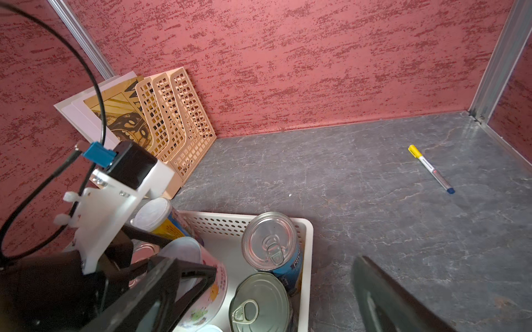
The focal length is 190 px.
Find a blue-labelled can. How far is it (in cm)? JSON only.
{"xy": [270, 242], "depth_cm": 27.5}
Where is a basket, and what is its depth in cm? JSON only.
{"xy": [220, 228], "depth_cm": 40.5}
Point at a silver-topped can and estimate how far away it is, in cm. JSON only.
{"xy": [261, 310], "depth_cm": 21.9}
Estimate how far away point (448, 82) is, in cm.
51.5
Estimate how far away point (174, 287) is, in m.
0.093
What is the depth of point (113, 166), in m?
0.150
